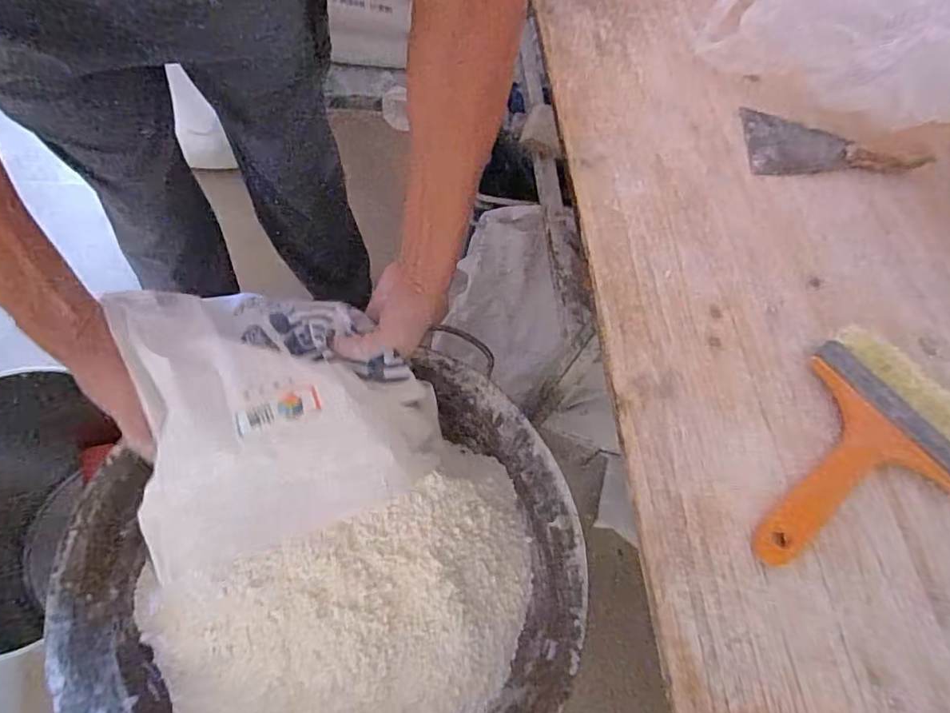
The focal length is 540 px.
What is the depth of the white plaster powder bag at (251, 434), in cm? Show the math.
Opposite edges: (102, 298), (436, 464)
Actual span: about 33.2 cm
Span in the image = sqrt((436 - 102)^2 + (464 - 298)^2) = 373 px
Distance = focal length * actual span / span in the image = 540 * 33.2 / 373 = 48.1 cm
